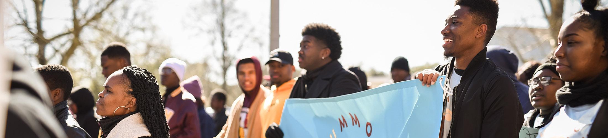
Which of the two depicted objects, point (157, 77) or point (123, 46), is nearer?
point (123, 46)

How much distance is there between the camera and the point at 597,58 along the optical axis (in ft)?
9.39

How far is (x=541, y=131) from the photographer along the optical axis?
3199 millimetres

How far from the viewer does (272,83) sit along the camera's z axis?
18.6ft

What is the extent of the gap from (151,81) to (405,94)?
162 cm

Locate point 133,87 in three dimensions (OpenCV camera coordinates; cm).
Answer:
(-109, 12, 324)

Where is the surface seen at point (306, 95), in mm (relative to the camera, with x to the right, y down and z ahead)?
(26, 238, 4531)

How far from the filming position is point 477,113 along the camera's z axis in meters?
2.60

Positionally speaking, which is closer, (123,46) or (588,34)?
(588,34)

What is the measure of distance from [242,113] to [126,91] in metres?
2.16

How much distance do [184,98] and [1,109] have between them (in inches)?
196

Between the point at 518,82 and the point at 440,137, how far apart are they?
7.59 feet

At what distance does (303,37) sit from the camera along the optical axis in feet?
15.6

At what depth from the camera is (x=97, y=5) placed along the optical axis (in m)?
17.3

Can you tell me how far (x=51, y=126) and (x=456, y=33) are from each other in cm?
229

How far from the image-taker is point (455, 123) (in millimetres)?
2682

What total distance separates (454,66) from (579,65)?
2.24 ft

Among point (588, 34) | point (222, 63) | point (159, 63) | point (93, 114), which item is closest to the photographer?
point (588, 34)

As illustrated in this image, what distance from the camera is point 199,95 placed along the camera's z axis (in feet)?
27.1

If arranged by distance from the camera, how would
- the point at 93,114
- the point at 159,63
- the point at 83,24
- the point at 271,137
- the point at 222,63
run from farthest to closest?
the point at 222,63 → the point at 159,63 → the point at 83,24 → the point at 93,114 → the point at 271,137

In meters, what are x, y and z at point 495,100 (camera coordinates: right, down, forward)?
(0.96, 0.16, 2.56)

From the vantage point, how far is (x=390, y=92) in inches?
121

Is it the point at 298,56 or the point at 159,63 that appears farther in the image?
the point at 159,63
